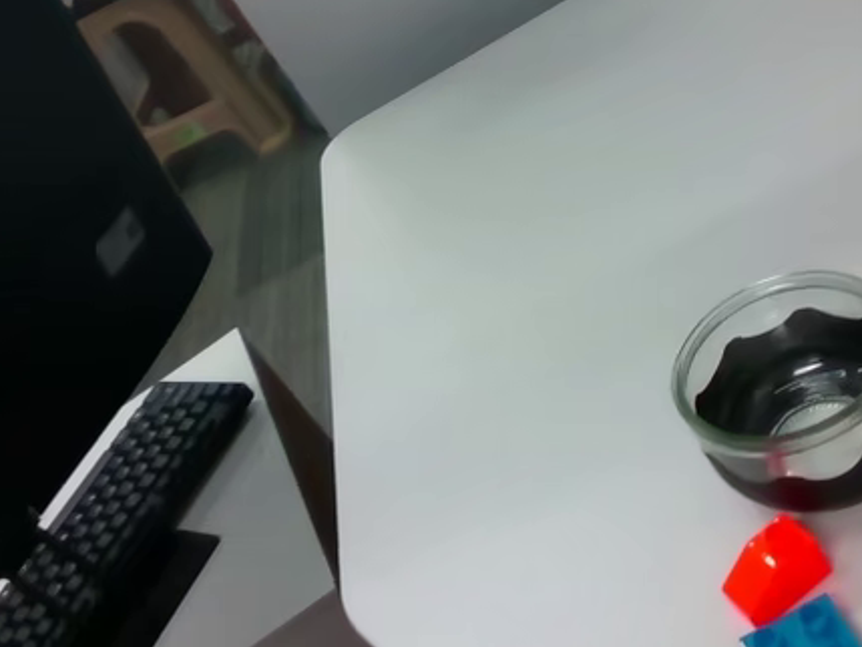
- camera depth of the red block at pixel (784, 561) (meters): 0.382
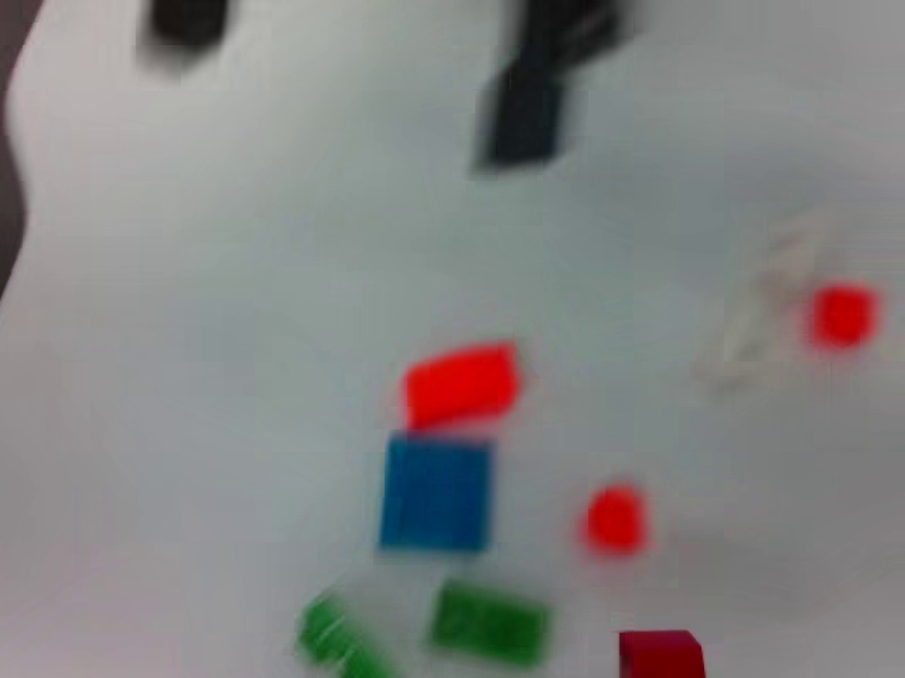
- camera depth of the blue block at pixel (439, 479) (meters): 0.262
